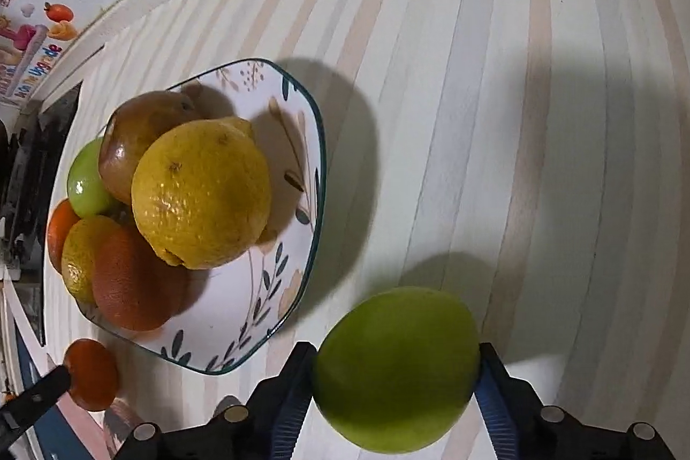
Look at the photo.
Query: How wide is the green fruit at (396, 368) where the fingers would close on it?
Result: The green fruit at (396, 368): about 5 centimetres.
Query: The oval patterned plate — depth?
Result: 15 centimetres.
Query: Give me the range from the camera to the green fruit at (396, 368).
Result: About 9 centimetres from the camera.
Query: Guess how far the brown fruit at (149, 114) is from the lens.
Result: Depth: 11 centimetres.
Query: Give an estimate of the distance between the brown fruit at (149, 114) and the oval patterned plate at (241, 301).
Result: Around 10 centimetres.
